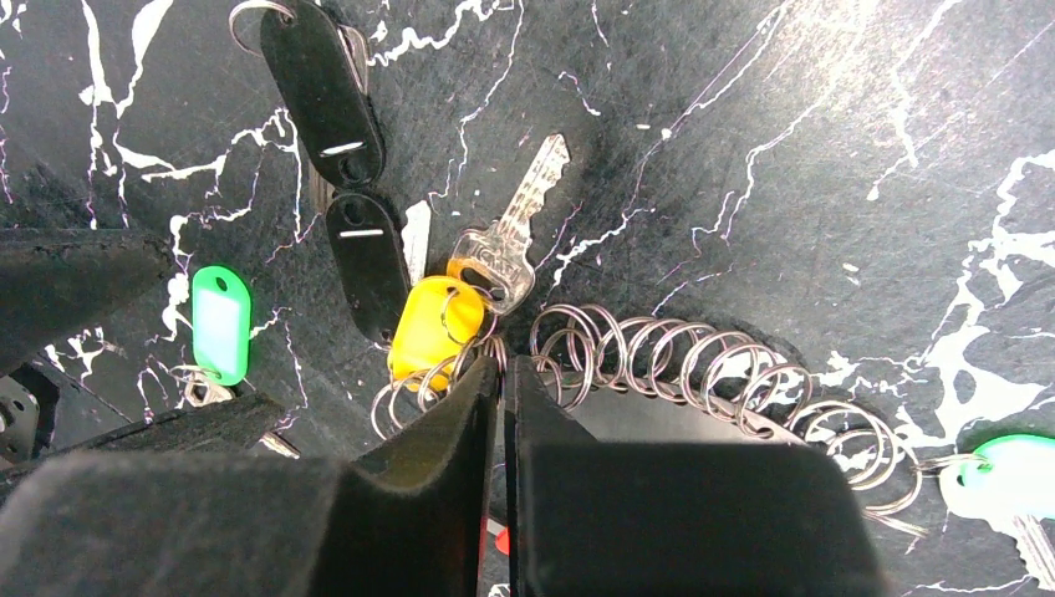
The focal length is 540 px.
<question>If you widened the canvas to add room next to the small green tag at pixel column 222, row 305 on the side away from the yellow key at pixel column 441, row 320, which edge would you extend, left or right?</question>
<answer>left</answer>
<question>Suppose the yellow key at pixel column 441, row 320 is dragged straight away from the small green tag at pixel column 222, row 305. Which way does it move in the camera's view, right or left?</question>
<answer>right</answer>
